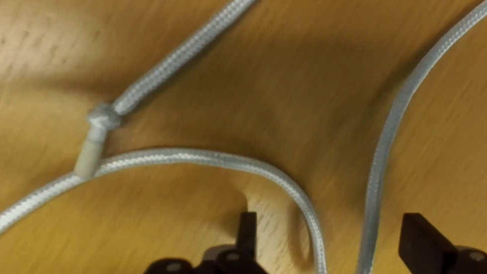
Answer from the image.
In the real world, how wide is the small knot? I need it in centimeters. Digits only. 1.0
camera to the small knot distance pls
I need it in centimeters. Digits only. 14.4
